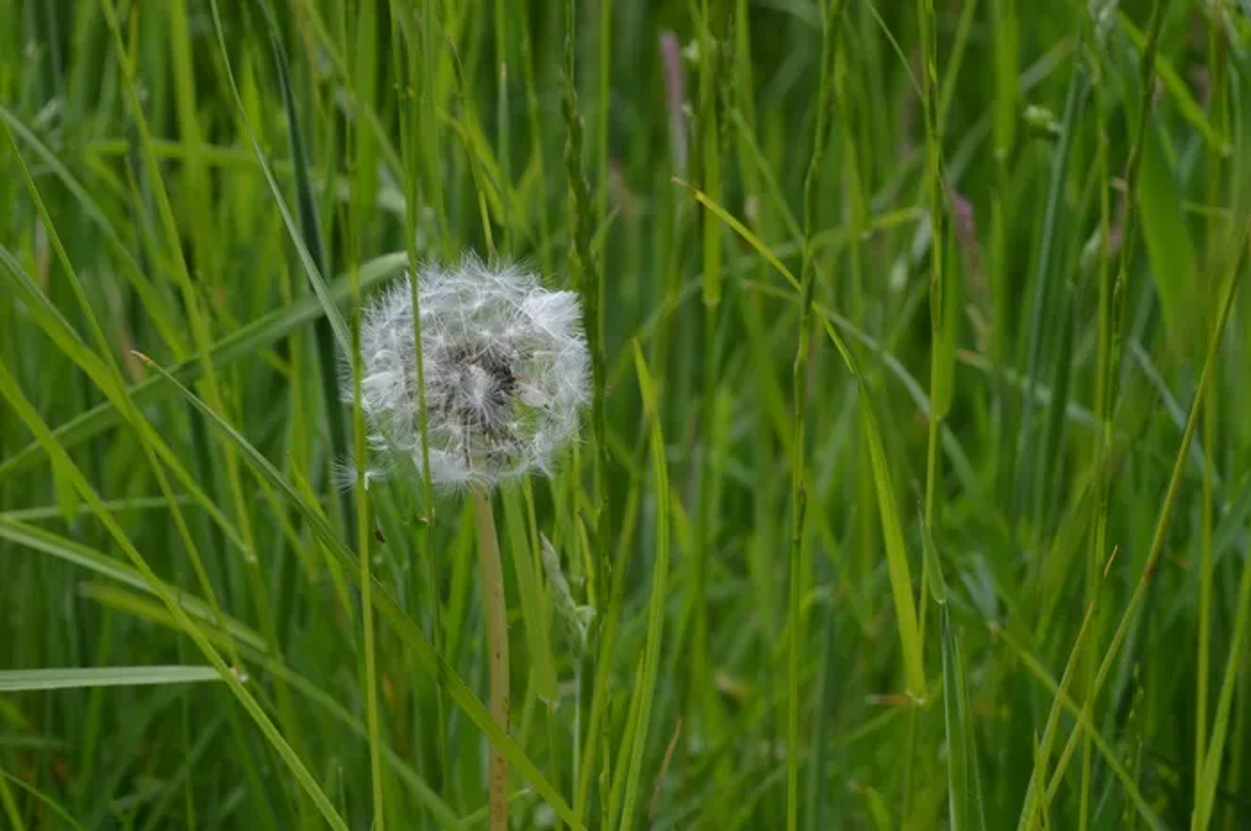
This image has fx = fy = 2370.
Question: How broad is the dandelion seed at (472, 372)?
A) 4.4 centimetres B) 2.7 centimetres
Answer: A

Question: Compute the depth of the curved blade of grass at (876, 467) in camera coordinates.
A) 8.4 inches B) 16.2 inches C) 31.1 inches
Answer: B

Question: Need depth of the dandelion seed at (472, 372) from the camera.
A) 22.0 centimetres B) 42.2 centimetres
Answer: B

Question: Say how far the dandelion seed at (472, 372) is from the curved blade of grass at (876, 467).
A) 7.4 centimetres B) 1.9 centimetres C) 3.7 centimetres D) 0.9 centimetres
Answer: A

